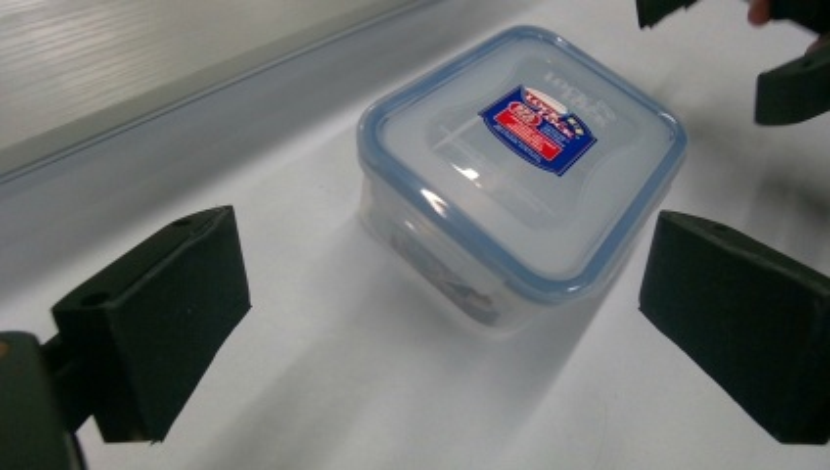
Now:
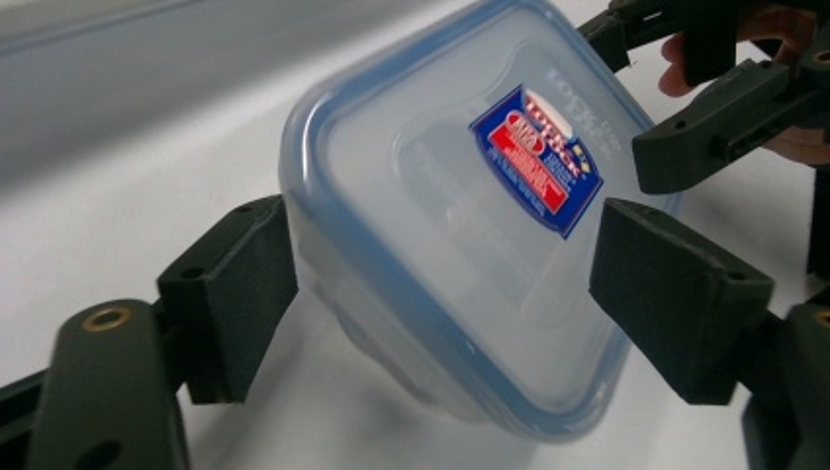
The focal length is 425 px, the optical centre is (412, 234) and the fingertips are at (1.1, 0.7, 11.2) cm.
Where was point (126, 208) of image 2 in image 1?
[262, 190]
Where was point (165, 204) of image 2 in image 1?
[286, 186]
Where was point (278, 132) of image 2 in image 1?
[354, 133]
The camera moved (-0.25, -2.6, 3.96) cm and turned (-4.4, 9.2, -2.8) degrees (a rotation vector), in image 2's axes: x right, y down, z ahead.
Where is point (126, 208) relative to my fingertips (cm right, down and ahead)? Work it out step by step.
Same point in image 1: (262, 190)
Lens distortion: small
Without the rotation = (262, 190) rotated by (4.4, -9.2, 2.8) degrees = (181, 142)
Parallax in y = 142 - 208 = -66 px
Pixels from centre = 142 - 234 = -92 px
Depth = (focal length · move down - pixels from centre · move ahead) / parallax = (425 · (-2.6) - (-92) · 3.96) / (-66) = (-1105 - (-364.32)) / (-66) = -740.68 / (-66) = 11.2 cm
Right of the camera = (x - centre x) · depth / focal length = (126 - 412) · 11.2 / 425 = -7.5 cm
Down from the camera = (y - centre y) · depth / focal length = (208 - 234) · 11.2 / 425 = -0.7 cm
From the fingertips = (right, down, depth) - fingertips = (-7.5, -0.7, 11.2) - (1.1, 0.7, 11.2) = (-8.6, -1.4, 0.0) cm
Between the fingers? no
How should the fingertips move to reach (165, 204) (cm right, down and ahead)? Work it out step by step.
Same point in image 1: (286, 186)
Lens distortion: small
Without the rotation = (286, 186) rotated by (4.4, -9.2, 2.8) degrees = (209, 140)
Parallax in y = 140 - 204 = -64 px
Pixels from centre = 140 - 234 = -94 px
Depth = (focal length · move down - pixels from centre · move ahead) / parallax = (425 · (-2.6) - (-94) · 3.96) / (-64) = (-1105 - (-372.24)) / (-64) = -732.76 / (-64) = 11.4 cm
Right of the camera = (x - centre x) · depth / focal length = (165 - 412) · 11.4 / 425 = -6.6 cm
Down from the camera = (y - centre y) · depth / focal length = (204 - 234) · 11.4 / 425 = -0.8 cm
From the fingertips = (right, down, depth) - fingertips = (-6.6, -0.8, 11.4) - (1.1, 0.7, 11.2) = (-7.7, -1.5, 0.2) cm
Between the fingers? no
